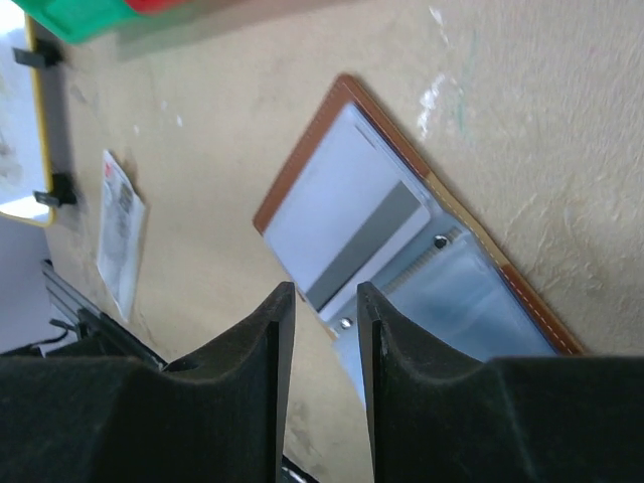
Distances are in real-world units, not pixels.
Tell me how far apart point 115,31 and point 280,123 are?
7.93 inches

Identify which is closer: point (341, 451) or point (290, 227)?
point (290, 227)

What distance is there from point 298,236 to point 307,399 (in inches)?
4.33

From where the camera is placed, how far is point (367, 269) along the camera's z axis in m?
0.174

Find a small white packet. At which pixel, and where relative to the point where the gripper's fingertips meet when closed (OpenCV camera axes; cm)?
[121,236], offset (-19.8, -2.5, 22.8)

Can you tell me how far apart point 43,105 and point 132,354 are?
0.279 m

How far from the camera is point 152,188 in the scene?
32.2cm

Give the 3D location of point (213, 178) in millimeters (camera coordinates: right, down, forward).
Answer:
(-74, -44, 256)

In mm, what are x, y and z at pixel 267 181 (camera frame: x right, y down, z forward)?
(-34, -36, 220)

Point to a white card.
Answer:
(337, 216)

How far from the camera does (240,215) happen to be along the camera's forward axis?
24.5cm

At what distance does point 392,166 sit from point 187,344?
27.7 centimetres

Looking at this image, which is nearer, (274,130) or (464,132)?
(464,132)

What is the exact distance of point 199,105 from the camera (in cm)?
24.8

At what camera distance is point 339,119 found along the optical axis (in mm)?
167

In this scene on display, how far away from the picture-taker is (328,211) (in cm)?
18.2

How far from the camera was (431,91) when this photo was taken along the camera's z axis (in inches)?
5.68

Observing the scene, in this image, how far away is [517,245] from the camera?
0.137 metres

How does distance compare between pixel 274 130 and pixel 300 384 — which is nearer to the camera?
pixel 274 130
